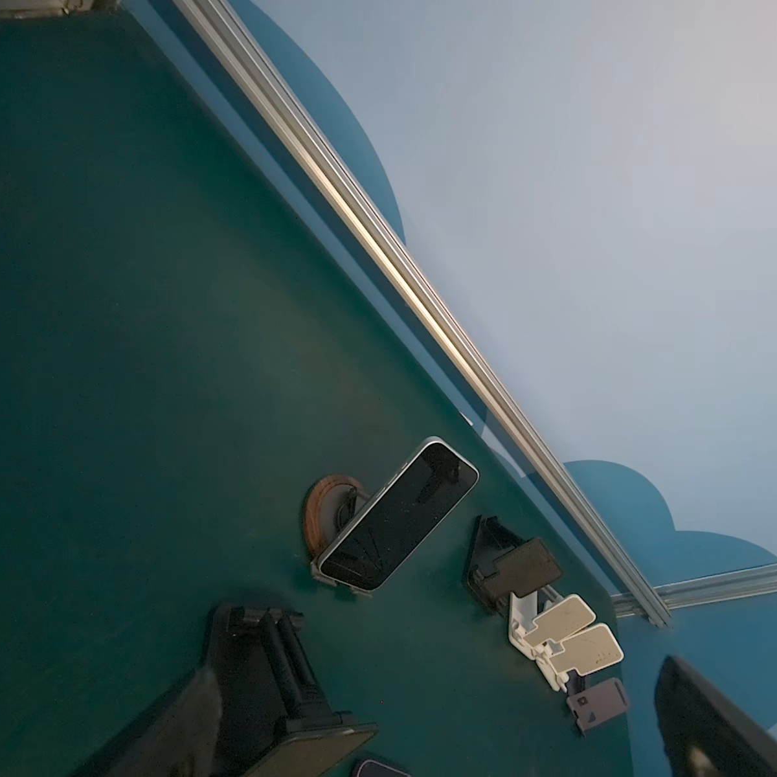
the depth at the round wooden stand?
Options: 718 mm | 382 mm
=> 382 mm
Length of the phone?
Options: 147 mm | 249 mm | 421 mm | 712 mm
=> 147 mm
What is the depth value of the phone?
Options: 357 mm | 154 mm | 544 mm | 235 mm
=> 357 mm
